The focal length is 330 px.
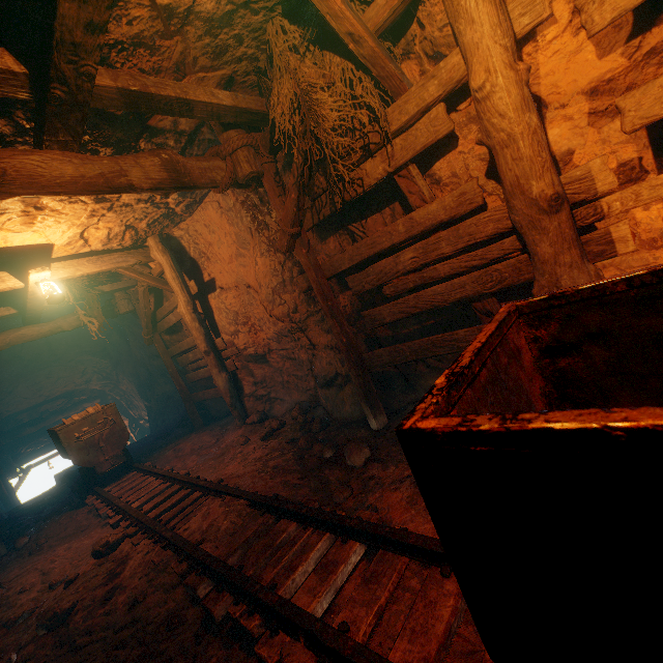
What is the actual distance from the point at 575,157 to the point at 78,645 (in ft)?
19.6

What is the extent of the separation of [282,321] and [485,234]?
370 centimetres

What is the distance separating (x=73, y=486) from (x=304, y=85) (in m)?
9.33

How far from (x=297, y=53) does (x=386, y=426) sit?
15.2 ft

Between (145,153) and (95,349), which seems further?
(95,349)

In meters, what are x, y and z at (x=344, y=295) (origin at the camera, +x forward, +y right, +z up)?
(4.83, 0.19, 0.52)

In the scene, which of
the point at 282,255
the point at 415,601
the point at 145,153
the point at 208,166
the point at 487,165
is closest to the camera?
the point at 415,601

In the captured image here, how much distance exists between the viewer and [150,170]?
10.9 ft

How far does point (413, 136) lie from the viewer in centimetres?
314

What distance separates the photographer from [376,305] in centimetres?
462

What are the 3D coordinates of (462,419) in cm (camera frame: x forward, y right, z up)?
(68, 27, -18)

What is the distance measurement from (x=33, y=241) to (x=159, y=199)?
198 centimetres

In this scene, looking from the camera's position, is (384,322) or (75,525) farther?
(75,525)

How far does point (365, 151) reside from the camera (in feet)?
11.5

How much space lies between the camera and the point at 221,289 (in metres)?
6.95

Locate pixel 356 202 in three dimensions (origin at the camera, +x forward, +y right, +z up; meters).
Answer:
(4.31, 0.33, 1.68)

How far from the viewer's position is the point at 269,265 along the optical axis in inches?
223

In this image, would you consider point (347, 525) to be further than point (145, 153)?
No

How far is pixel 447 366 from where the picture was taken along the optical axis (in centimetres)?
440

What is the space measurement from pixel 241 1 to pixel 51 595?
6527 millimetres

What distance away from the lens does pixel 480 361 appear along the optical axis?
1047 mm

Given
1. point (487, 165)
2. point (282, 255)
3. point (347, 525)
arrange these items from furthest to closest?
1. point (282, 255)
2. point (487, 165)
3. point (347, 525)

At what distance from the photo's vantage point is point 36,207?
13.6 feet
